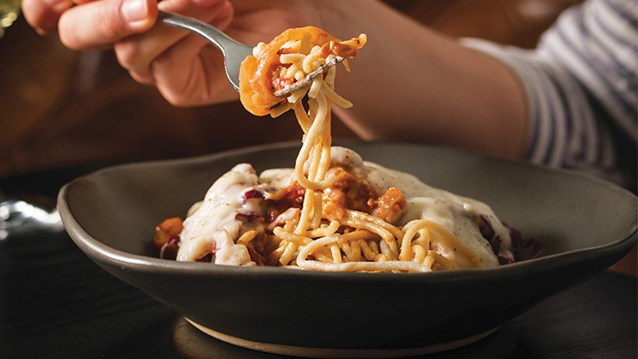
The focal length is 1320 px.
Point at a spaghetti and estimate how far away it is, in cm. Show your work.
Pixel: (329, 190)
Edge pixels: (240, 165), (513, 259)
Size in pixels = sqrt((513 - 240)**2 + (259 - 165)**2) = 289 px
Real size ~ 11.7 cm
Distance = focal length * real size / size in pixels = 1320 * 11.7 / 289 = 53.4 cm
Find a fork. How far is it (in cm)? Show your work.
Pixel: (234, 50)
Edge pixels: (158, 18), (310, 83)
Size in pixels = sqrt((310 - 158)**2 + (83 - 18)**2) = 165 px
Real size ~ 7.1 cm
Distance = focal length * real size / size in pixels = 1320 * 7.1 / 165 = 56.8 cm
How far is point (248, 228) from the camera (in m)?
0.525
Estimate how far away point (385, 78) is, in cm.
76.9
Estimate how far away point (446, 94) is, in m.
0.792
